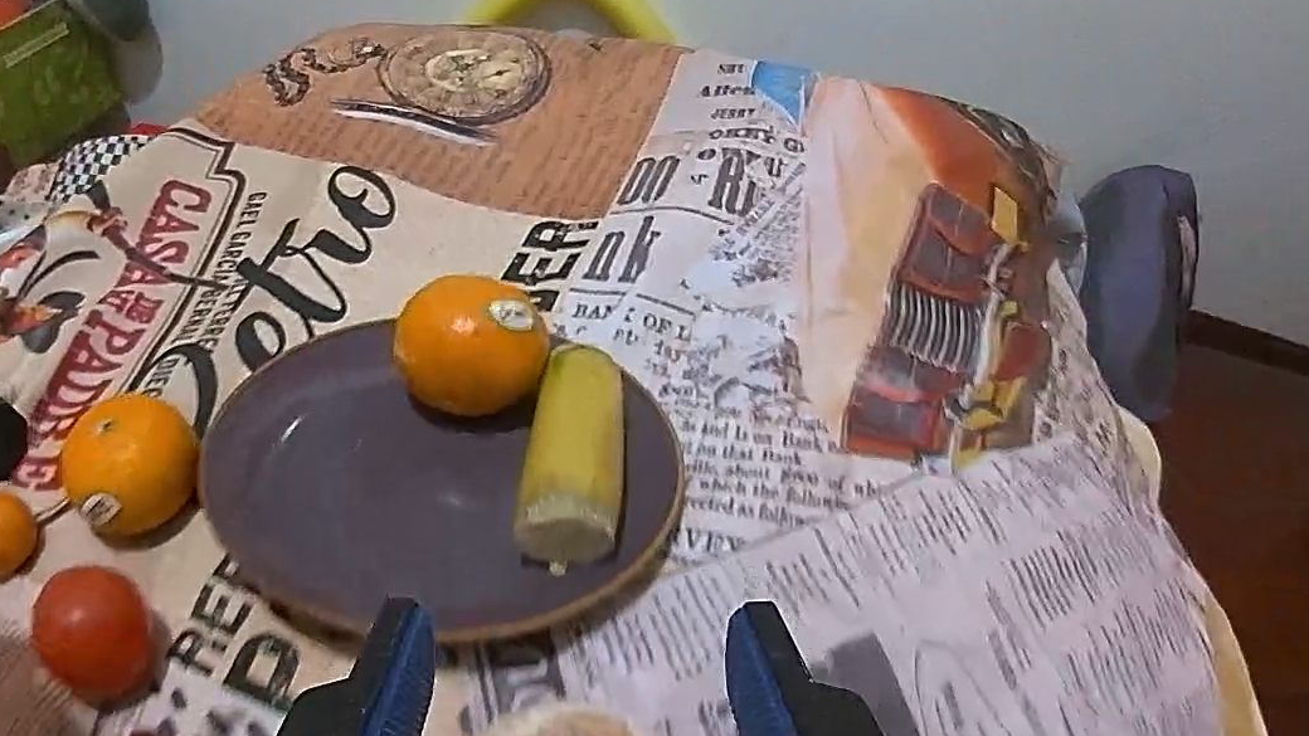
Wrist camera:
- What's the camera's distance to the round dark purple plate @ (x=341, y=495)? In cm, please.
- 30.8 cm
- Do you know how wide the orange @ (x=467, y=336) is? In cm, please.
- 6.9 cm
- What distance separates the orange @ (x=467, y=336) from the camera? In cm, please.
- 32.4 cm
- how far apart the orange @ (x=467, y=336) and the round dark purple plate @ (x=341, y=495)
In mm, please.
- 84 mm
